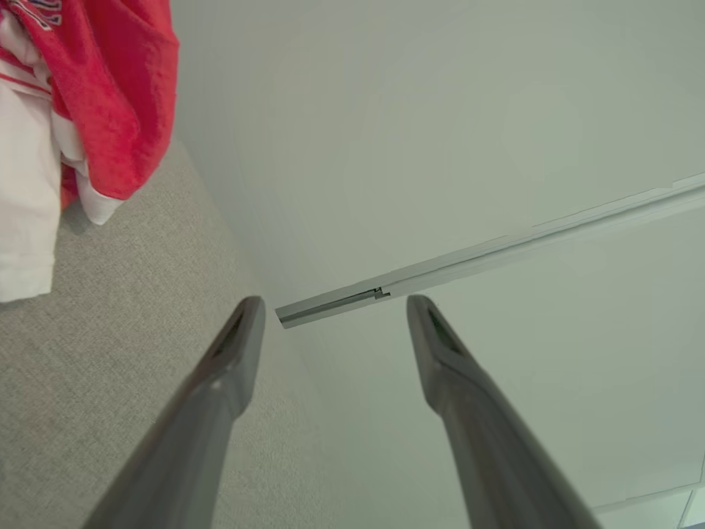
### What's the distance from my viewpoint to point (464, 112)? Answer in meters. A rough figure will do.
roughly 0.64 meters

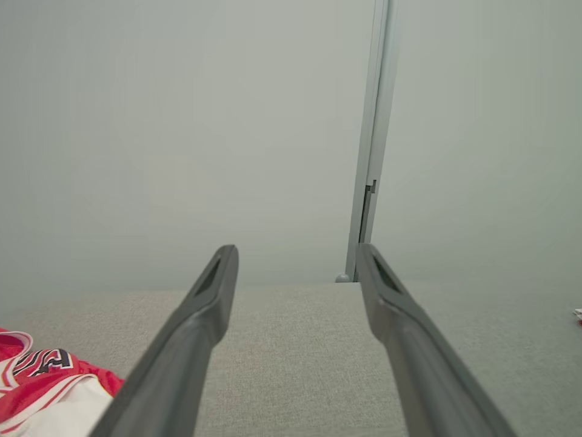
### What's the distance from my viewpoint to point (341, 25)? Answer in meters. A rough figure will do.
roughly 0.64 meters

